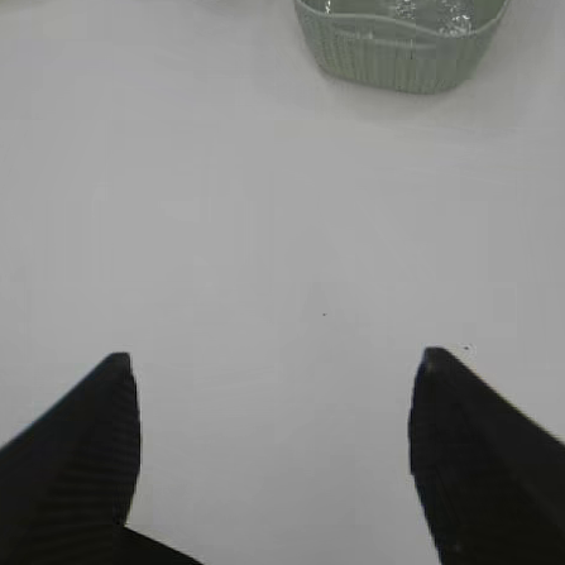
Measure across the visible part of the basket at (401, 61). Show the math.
Physical span ≈ 13.3 cm
Opposite edges: (301, 26), (496, 26)
Apparent span = 496 − 301 = 195 px
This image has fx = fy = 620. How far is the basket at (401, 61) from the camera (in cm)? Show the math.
Distance = focal length × physical span / apparent span = 620 × 13.3 / 195 = 42.3 cm
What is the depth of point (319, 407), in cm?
41.9
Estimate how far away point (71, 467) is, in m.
0.085
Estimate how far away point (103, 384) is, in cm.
10.2
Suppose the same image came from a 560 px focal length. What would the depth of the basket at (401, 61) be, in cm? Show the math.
Distance = focal length × physical span / apparent span = 560 × 13.3 / 195 = 38.2 cm
